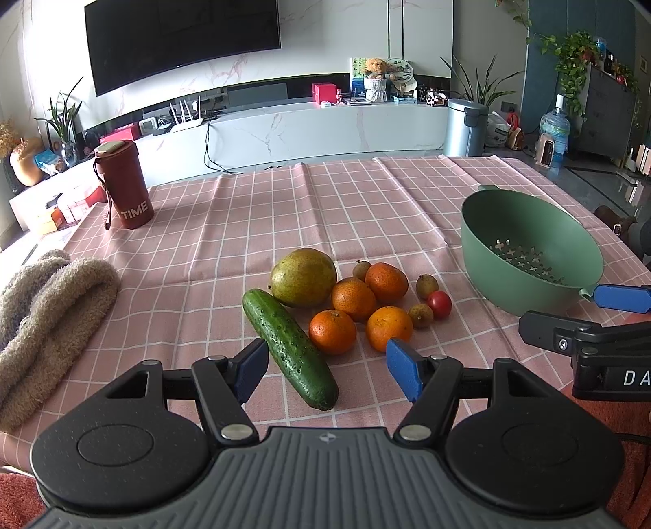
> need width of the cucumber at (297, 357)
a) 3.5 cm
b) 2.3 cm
a) 3.5 cm
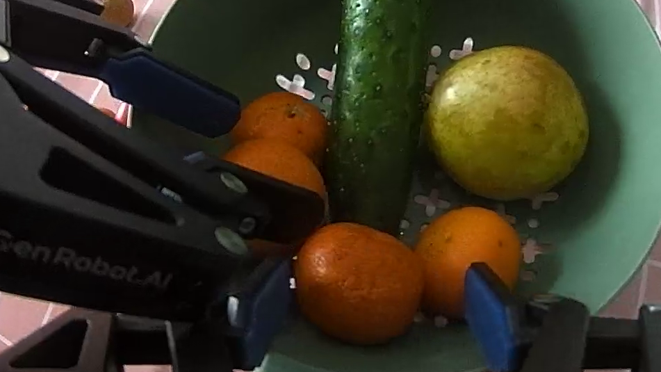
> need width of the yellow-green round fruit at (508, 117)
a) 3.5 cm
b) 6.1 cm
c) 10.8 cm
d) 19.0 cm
b) 6.1 cm
